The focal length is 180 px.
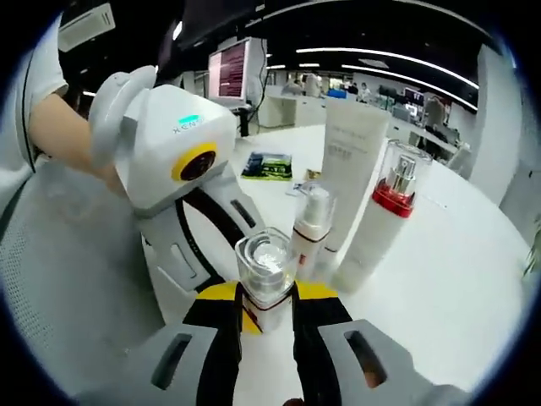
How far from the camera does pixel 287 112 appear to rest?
3.547 m

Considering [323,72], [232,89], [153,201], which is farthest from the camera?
[323,72]

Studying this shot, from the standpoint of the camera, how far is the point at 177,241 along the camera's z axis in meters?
0.111

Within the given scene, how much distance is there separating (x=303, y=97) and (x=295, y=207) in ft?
10.508

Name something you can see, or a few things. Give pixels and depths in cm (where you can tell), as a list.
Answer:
- square clear cap (265, 269)
- slim clear-capped pump bottle (311, 227)
- wide white tube (348, 161): 14.0 cm
- monitor (232, 72): 50.1 cm

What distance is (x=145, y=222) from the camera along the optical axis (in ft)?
0.334

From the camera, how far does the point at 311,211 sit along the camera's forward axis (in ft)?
0.445

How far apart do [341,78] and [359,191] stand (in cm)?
588.7

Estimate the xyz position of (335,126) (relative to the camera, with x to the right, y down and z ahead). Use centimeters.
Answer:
(5.9, -6.8, 13.8)

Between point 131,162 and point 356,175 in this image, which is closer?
point 131,162

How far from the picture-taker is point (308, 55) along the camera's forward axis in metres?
3.885

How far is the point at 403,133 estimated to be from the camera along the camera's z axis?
160.2cm

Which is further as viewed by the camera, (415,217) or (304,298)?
(415,217)

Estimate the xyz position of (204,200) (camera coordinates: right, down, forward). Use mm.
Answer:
(-49, -3, 134)

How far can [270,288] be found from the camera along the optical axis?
85mm

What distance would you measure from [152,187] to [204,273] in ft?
0.229

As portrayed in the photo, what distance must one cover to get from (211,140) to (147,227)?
7.6cm

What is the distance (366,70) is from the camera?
3.644 metres
